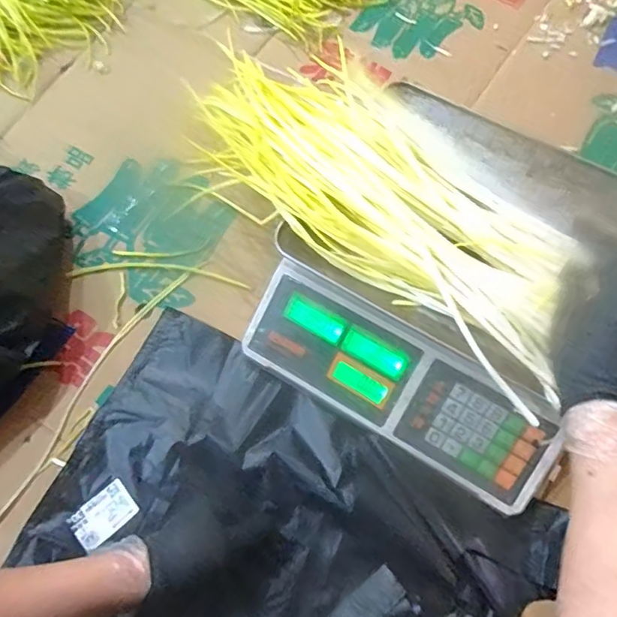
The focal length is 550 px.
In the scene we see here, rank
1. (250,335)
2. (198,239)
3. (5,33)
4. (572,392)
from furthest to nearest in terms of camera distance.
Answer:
(5,33) > (198,239) > (250,335) > (572,392)

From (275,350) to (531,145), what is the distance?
33.6cm

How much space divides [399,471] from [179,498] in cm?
21.8

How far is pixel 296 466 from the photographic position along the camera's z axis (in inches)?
21.52

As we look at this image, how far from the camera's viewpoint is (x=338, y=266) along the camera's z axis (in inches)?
20.46

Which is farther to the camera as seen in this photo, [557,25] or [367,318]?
[557,25]

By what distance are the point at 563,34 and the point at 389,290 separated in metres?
0.52

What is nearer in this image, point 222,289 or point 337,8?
point 222,289

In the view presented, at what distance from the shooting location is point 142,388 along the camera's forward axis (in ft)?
1.90

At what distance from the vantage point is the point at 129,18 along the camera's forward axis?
0.80 metres

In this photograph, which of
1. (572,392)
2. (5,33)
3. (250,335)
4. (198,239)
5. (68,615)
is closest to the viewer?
(572,392)

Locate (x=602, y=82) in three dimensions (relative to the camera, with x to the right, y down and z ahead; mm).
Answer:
(387, -298, 726)

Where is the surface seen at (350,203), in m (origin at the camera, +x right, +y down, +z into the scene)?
(0.039, -0.099, 0.519)

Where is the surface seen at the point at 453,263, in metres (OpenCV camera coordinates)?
(0.129, -0.040, 0.491)

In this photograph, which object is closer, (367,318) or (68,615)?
(68,615)

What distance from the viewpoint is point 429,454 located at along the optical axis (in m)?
0.54

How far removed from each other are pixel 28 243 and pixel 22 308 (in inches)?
2.80

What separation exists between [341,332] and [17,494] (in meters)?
0.36

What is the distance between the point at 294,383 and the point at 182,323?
14.1 centimetres

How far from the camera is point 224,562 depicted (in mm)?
523

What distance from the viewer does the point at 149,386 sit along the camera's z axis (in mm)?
581

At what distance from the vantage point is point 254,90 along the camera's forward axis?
22.55 inches

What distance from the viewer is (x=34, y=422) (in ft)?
1.89
